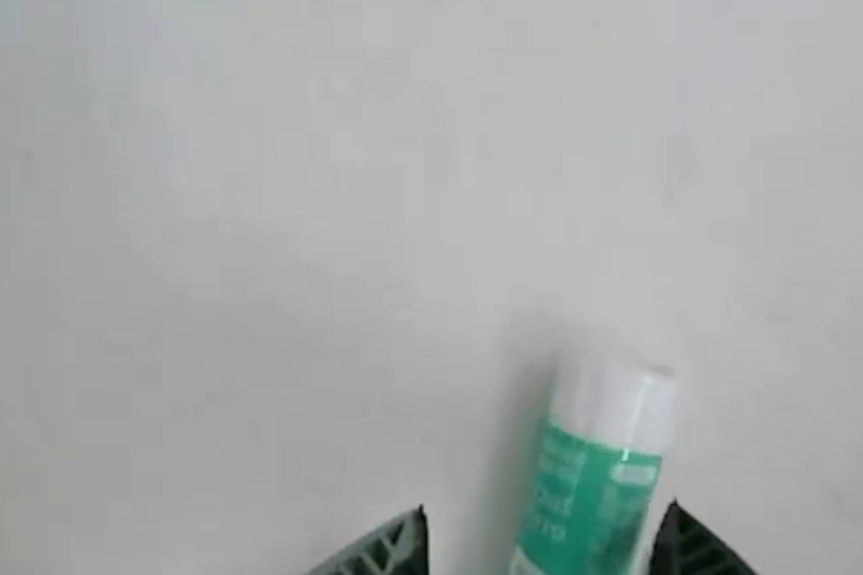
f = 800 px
What's the z-distance of the glue stick from the camera? Answer in a sentence.
Relative to the camera, the glue stick sits at a depth of 131 mm.

how far between the white cap seen at 613,402 and the glue stick seen at 606,438
Answer in a sentence.
Measured point to point, the white cap seen at 613,402 and the glue stick seen at 606,438 are 6 mm apart.

Would a 10 mm slot accommodate the white cap seen at 613,402 widthwise? Yes or no?
No

